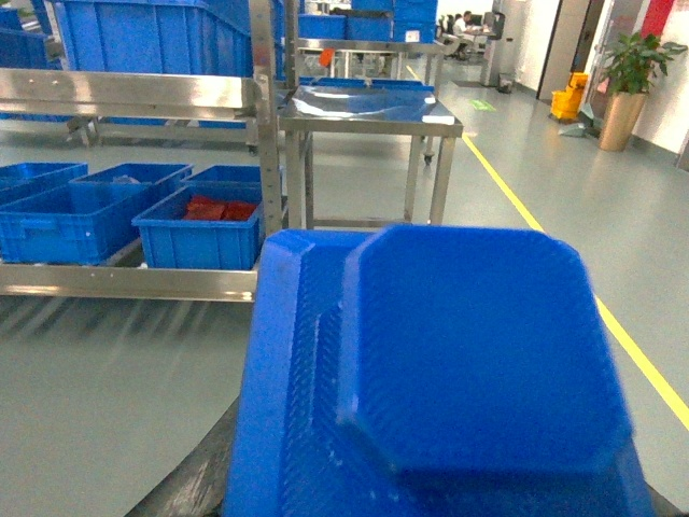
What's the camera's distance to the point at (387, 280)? Approximately 0.065m.
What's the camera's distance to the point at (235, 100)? Approximately 1.052m.
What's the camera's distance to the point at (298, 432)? Approximately 0.066m.
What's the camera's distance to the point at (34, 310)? Approximately 1.717m.
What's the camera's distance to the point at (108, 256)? Approximately 1.394m.
